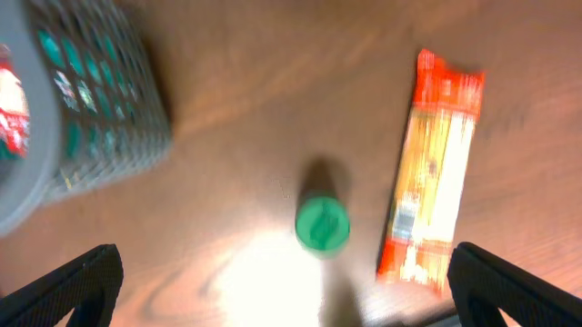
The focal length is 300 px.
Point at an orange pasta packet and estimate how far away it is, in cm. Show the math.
Position in the image: (446, 112)
Edge pixels: (411, 281), (451, 70)
Span in the image = sqrt((451 - 411)**2 + (281 - 70)**2) = 215 px
Real span ~ 29.1 cm
Distance from the camera = focal length * real span / span in the image = 300 * 29.1 / 215 = 40.6 cm
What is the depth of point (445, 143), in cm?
38.6
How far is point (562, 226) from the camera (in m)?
0.414
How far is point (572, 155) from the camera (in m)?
0.410
